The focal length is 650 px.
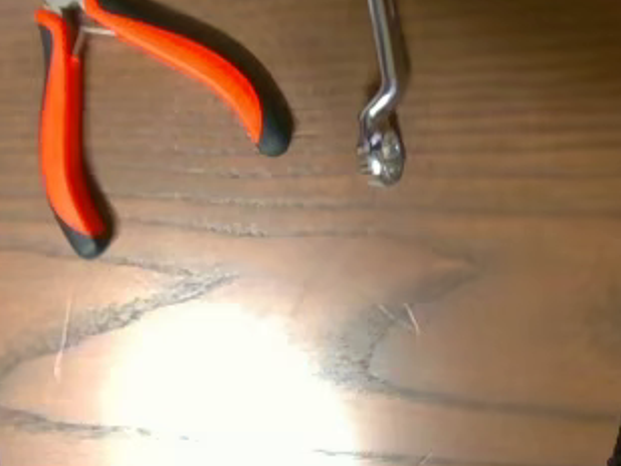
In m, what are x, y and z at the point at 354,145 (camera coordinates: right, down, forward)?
(0.014, -0.029, 0.215)

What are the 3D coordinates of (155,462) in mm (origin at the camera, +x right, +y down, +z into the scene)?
(-57, 85, 241)

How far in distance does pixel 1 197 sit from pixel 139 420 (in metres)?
0.094

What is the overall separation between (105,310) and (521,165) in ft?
0.496

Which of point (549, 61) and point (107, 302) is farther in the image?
point (107, 302)

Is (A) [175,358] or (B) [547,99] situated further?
(A) [175,358]

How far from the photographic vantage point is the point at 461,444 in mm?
232

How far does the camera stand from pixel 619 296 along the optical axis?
0.219 meters

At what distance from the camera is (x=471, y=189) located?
216 millimetres

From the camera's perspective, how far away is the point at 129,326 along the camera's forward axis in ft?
0.762

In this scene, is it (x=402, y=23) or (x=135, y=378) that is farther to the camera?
(x=135, y=378)

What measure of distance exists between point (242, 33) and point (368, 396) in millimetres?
132

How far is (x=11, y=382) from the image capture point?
0.786 feet

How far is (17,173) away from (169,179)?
0.055 meters

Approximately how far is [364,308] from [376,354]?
0.056ft

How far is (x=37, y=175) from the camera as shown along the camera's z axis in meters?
0.224

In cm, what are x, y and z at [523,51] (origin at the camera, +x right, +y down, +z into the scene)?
(6.7, -5.8, 20.6)

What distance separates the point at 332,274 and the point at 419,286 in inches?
1.16

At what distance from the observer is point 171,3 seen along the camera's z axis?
211mm

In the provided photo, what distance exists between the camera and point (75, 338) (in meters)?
0.235

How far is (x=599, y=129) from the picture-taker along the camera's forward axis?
20.9 centimetres
